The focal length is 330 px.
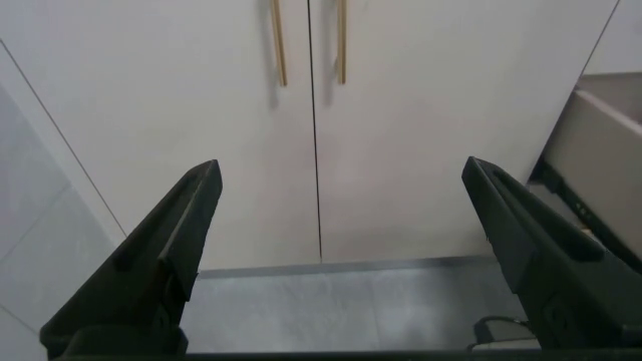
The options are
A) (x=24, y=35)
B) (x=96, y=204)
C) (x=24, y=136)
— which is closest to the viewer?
(x=24, y=35)

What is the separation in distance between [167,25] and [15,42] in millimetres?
188

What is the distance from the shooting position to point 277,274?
0.874m

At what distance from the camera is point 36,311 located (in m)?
0.495

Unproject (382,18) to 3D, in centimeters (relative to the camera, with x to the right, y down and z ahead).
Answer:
(8.4, -21.2, 41.7)

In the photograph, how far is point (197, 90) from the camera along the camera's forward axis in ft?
1.522

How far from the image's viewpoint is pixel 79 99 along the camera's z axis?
45.9 centimetres

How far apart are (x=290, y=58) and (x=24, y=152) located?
1.353 ft

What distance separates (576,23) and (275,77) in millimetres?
417

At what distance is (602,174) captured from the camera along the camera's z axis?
48.6 cm

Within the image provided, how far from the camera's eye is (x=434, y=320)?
77.6 cm

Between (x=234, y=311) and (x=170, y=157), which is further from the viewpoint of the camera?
(x=234, y=311)

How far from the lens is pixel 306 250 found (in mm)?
731

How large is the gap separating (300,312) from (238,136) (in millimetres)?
489

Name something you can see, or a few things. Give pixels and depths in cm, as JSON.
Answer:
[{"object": "cabinet doors", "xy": [320, 119], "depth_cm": 51.4}]

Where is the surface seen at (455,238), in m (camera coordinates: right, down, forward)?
(0.312, 0.123, 0.733)

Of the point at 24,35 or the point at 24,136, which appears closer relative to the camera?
the point at 24,35

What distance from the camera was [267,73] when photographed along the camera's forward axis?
45.6 centimetres
